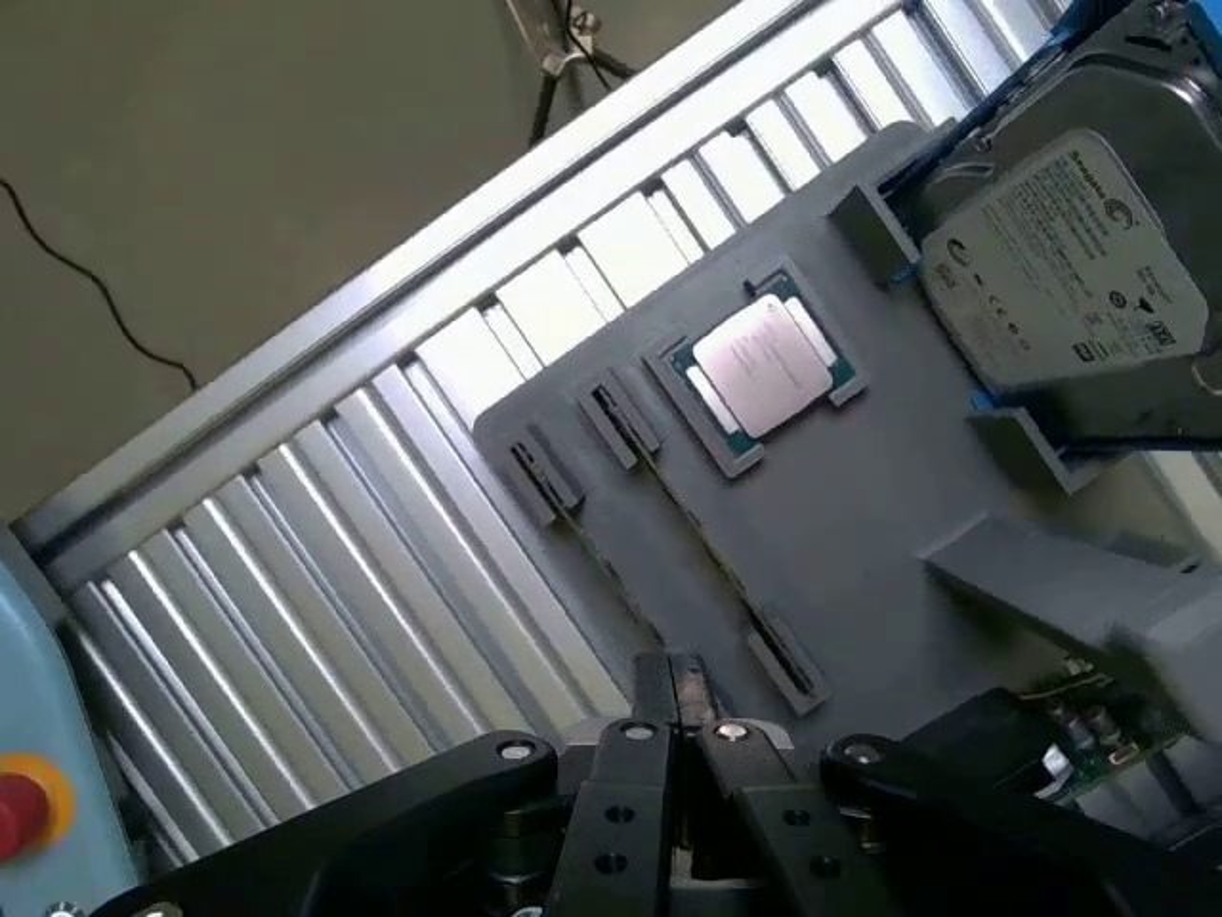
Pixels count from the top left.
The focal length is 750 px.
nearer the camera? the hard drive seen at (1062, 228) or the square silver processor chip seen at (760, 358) The hard drive.
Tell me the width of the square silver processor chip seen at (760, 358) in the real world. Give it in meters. 0.04 meters.
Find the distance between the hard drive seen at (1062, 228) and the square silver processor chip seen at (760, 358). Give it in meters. 0.11 meters.
